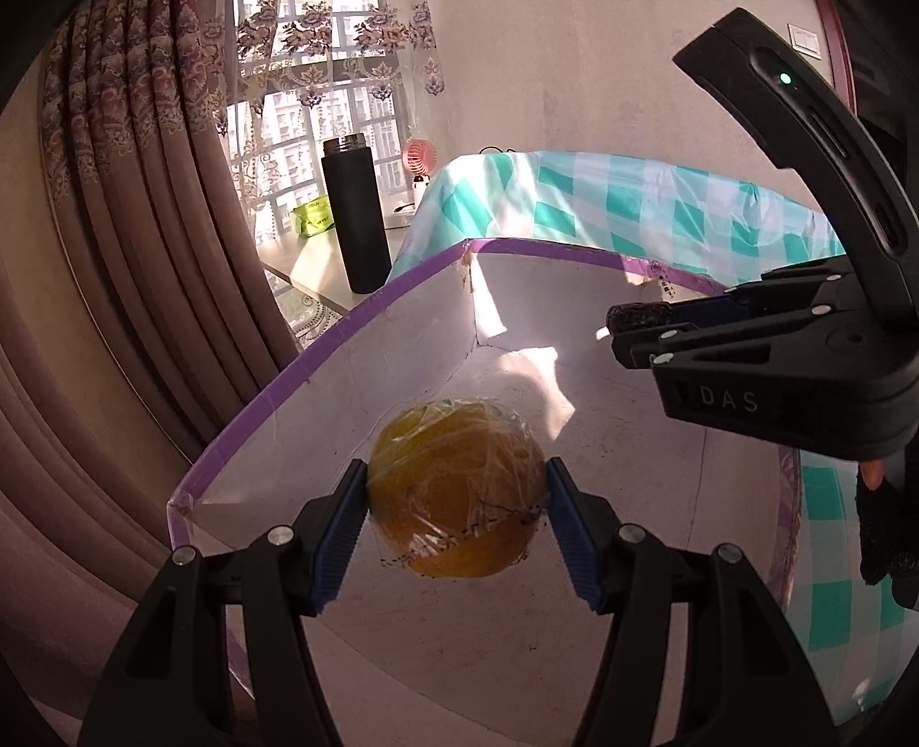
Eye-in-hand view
The straight-line distance between the yellow fruit at (458, 491) and the black flask at (349, 172) is 42.6 cm.
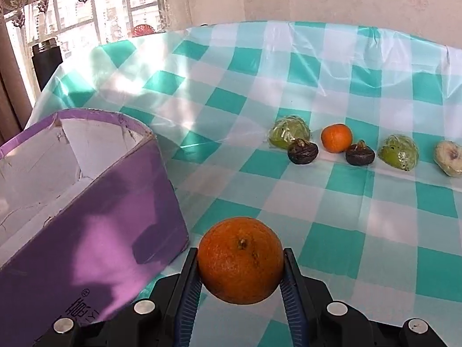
The straight-line distance between the orange at (239, 258) and the dark fruit at (300, 152) is 26.6 cm.
